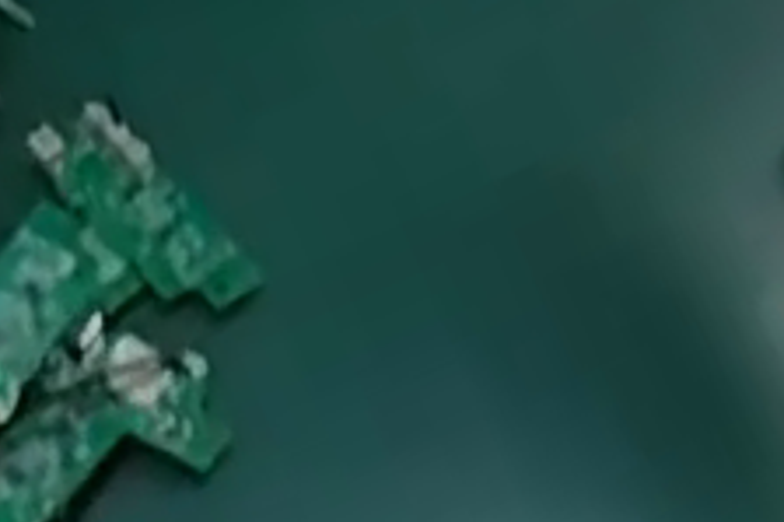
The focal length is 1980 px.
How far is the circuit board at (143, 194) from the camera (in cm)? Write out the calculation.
Edges: (43, 124), (229, 309)
Actual size: about 6.6 cm
Size in the image = sqrt((229 - 43)^2 + (309 - 124)^2) = 262 px
Distance = focal length * actual size / size in the image = 1980 * 6.6 / 262 = 49.9 cm
